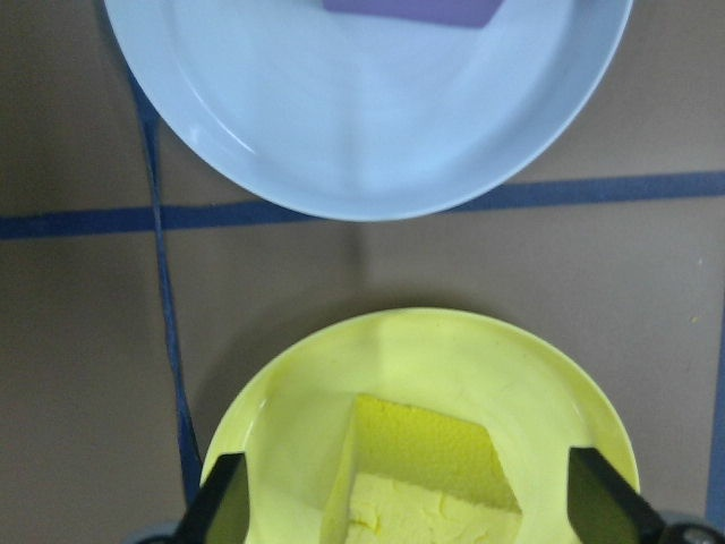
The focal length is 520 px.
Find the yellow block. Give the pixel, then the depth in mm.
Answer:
[419,476], 190 mm

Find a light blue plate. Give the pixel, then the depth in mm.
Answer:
[364, 113], 212 mm

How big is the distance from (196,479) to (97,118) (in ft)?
0.55

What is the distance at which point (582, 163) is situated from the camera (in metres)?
0.22

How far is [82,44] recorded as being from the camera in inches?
8.30

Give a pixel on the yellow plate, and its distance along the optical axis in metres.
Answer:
(283, 432), 0.240 metres

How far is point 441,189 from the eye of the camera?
0.21m

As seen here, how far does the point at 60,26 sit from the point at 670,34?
0.806 feet

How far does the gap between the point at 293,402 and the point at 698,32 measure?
230 millimetres

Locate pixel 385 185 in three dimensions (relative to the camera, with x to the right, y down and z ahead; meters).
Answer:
(0.008, -0.035, 0.215)

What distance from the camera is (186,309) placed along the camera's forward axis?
0.762ft

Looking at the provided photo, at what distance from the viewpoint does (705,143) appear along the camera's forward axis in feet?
0.72

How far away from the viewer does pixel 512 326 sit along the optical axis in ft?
0.73

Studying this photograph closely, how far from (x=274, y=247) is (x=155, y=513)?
0.472 ft

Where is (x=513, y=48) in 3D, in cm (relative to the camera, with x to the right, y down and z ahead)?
(5.8, -8.8, 20.7)

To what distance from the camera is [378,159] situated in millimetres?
214

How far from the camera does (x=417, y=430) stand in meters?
0.22

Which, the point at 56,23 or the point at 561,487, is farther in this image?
the point at 561,487

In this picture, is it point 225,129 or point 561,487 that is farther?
point 561,487
